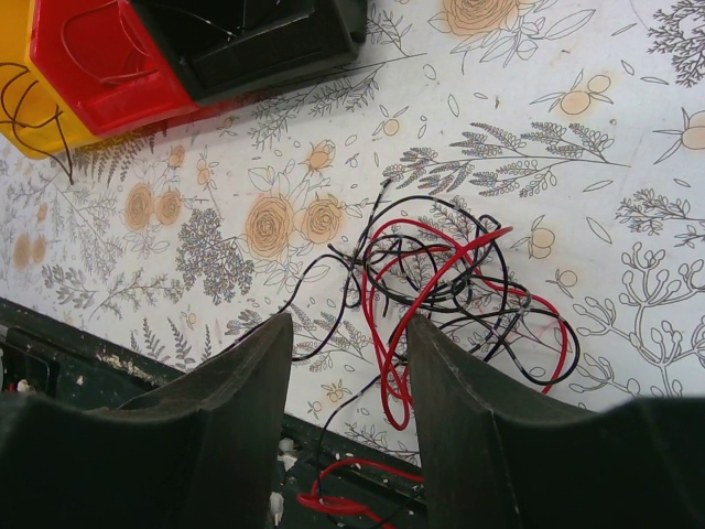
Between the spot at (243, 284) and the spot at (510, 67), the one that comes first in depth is the spot at (510, 67).
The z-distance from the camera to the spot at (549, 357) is 18 centimeters.
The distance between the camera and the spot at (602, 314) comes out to 17 centimeters.
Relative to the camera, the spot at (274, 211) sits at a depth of 27 centimeters.
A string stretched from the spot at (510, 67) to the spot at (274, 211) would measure 15 centimeters.
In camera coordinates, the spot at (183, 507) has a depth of 6 centimeters.
